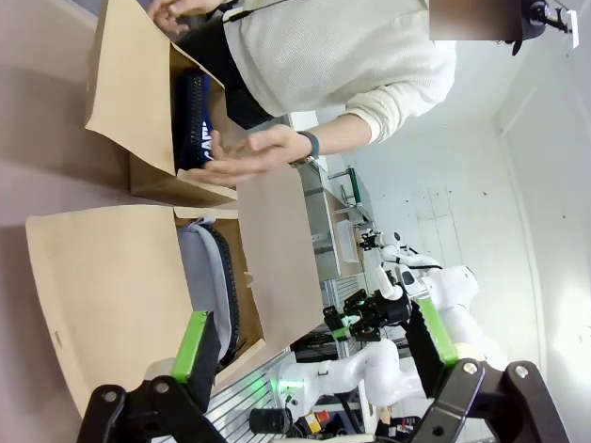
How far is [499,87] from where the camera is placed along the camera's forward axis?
2601 millimetres

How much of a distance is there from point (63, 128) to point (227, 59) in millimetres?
571

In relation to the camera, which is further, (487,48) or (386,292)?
(487,48)

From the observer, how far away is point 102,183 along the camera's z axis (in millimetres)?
404

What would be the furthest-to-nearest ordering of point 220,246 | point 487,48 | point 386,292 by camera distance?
point 487,48 > point 386,292 > point 220,246

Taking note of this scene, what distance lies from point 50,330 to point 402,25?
2.699 ft

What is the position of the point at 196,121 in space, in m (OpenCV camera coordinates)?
(-0.152, -0.153, 0.495)

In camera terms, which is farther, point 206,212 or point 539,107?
point 539,107

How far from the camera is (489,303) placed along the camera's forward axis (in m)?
2.878

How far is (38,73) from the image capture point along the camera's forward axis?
0.309 metres

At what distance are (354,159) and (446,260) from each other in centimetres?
139.0

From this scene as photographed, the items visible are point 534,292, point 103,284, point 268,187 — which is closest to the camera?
point 103,284

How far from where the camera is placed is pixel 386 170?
337.0 centimetres

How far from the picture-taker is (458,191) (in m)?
3.110

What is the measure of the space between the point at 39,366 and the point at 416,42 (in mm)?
876

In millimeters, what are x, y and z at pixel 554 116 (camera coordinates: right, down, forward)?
(2107, -866, 2117)

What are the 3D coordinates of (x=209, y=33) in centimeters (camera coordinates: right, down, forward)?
(-22.9, -50.2, 79.8)

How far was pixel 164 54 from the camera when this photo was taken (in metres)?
0.442

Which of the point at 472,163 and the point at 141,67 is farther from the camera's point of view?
the point at 472,163

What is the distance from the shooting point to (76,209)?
35.6cm

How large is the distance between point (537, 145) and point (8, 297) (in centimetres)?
338.6

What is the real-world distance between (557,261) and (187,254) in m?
3.162

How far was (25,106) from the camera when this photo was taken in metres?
0.292
